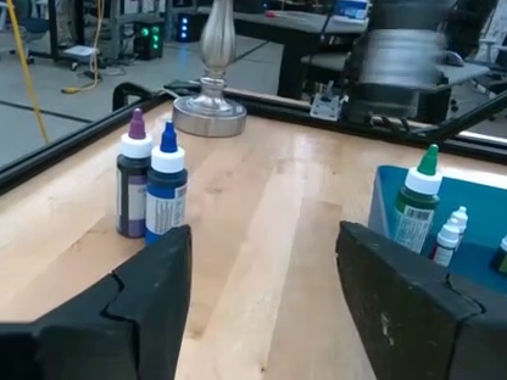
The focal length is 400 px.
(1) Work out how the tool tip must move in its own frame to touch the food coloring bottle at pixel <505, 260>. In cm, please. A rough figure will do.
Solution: 26 centimetres right, 16 centimetres down, 22 centimetres forward
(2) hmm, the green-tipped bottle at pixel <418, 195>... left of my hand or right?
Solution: right
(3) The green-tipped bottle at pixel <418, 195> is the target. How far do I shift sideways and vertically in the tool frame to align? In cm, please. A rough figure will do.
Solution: 15 centimetres right, 8 centimetres down
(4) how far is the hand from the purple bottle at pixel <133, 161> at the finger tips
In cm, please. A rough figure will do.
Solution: 25 centimetres
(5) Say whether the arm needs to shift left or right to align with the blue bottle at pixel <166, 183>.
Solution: left
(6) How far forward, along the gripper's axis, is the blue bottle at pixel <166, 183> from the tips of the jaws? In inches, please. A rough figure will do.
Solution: 8 inches
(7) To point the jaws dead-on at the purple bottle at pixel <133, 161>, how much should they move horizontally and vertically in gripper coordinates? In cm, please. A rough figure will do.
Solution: 9 centimetres left, 6 centimetres down
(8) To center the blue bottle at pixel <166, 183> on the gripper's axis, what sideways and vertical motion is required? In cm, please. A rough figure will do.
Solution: 6 centimetres left, 7 centimetres down
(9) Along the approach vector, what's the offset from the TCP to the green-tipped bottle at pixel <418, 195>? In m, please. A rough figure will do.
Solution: 0.20 metres
